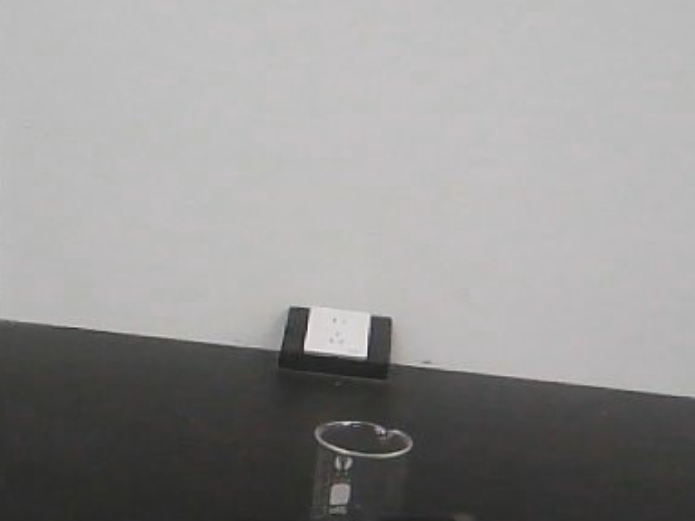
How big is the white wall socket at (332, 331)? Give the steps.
Physical size ≈ 8.4 cm
Edges: (307, 329), (368, 336)
Apparent size = √((368 − 307)² + (336 − 329)²) = 61 px
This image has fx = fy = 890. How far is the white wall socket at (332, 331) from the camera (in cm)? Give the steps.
Depth = focal length × physical size / apparent size = 890 × 8.4 / 61 = 122.6 cm
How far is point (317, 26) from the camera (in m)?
1.159
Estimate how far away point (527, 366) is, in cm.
126.9
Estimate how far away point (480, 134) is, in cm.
118.7
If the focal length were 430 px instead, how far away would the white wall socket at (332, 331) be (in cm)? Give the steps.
Depth = focal length × physical size / apparent size = 430 × 8.4 / 61 = 59.2 cm
